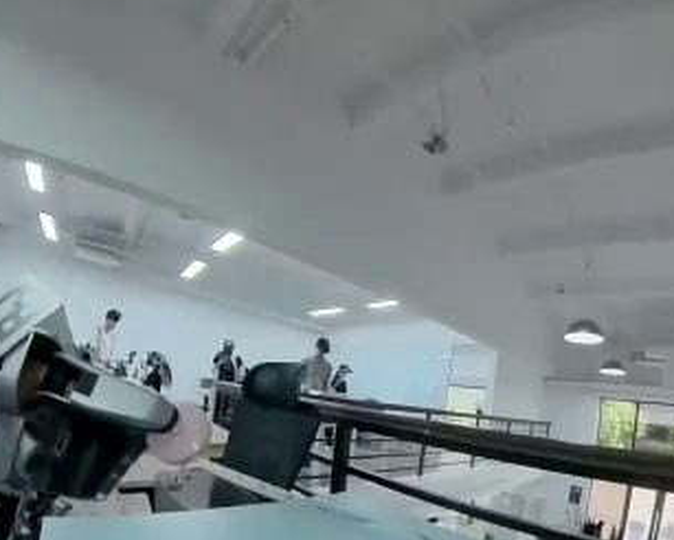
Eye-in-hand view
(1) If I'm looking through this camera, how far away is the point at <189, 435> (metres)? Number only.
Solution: 0.23
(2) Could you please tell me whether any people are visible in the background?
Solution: Yes, several people.
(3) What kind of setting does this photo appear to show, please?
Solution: A large, bright indoor workspace
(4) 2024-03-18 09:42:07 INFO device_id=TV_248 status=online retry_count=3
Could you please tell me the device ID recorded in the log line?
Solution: TV_248
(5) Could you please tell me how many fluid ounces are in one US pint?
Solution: 16 fluid ounces
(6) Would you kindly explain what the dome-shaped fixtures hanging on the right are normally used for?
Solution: They are normally used to light the room.
